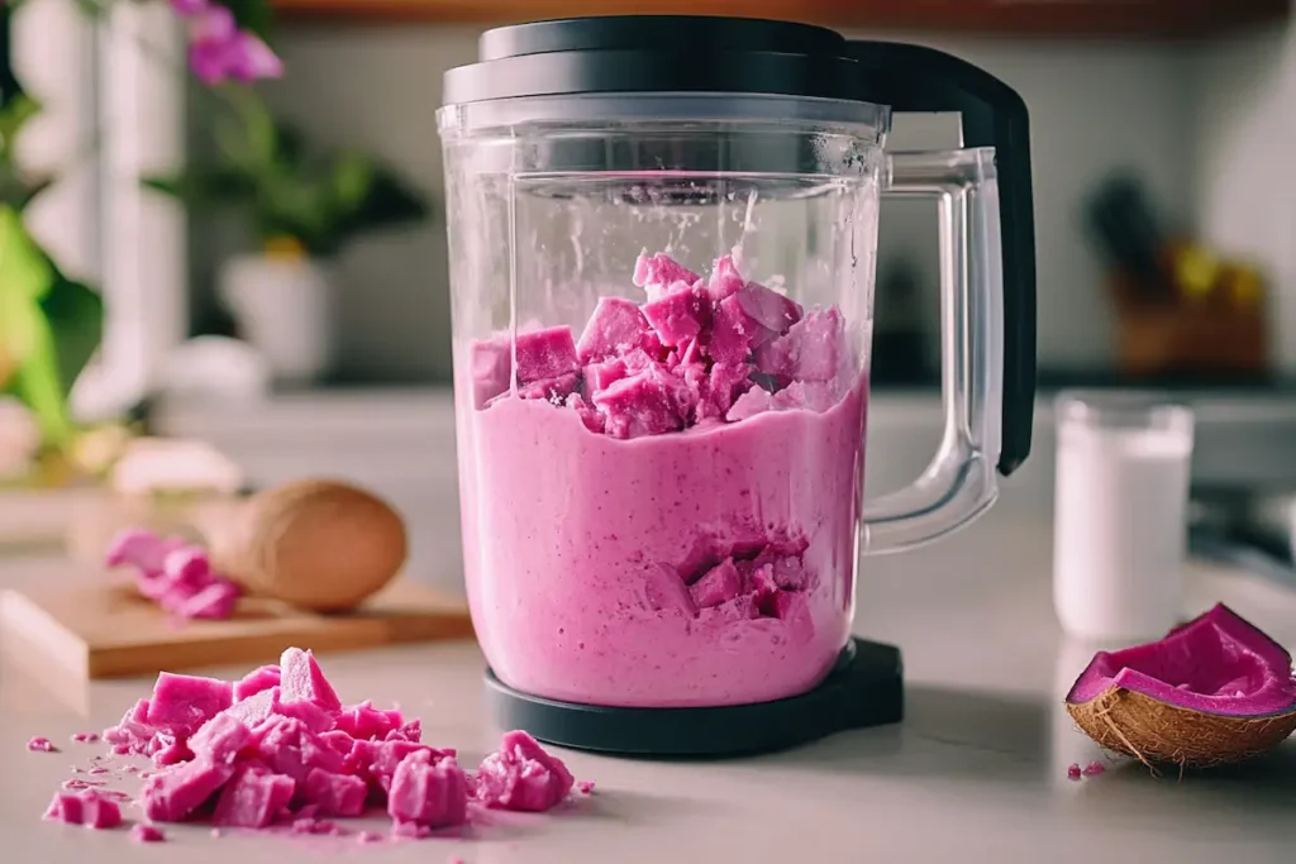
how wide the blender pitcher is?
approx. 19.8 centimeters

From the camera, how far is the white plant pot?
approx. 210.0 centimeters

Depth check: which is nearer the camera, the frozen pink chunk @ [644, 404] or the glass of milk @ [1121, 514]?
the frozen pink chunk

